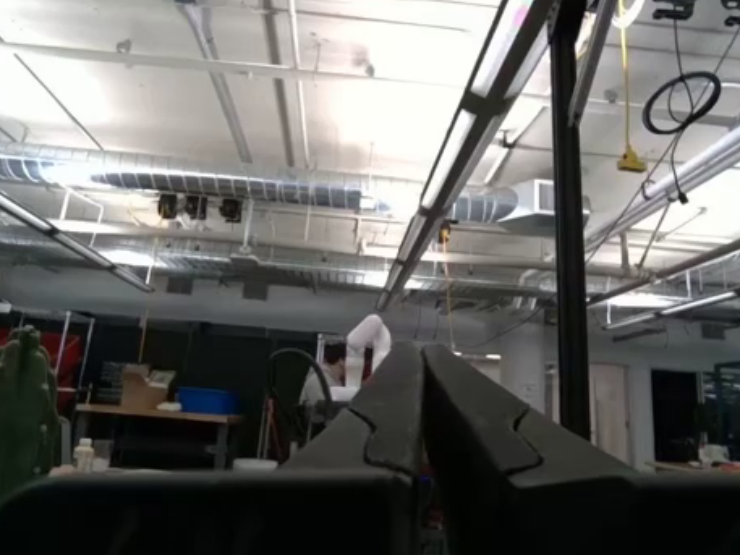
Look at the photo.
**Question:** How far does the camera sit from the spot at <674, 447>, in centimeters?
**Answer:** 456.1 centimeters

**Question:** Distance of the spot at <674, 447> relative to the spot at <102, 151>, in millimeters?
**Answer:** 5204 millimeters

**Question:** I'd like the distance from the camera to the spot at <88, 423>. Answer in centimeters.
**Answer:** 350.8 centimeters

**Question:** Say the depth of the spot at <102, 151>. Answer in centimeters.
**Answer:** 361.9 centimeters

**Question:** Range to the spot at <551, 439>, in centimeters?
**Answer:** 6.5 centimeters

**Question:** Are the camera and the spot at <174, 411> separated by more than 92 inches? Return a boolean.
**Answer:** True

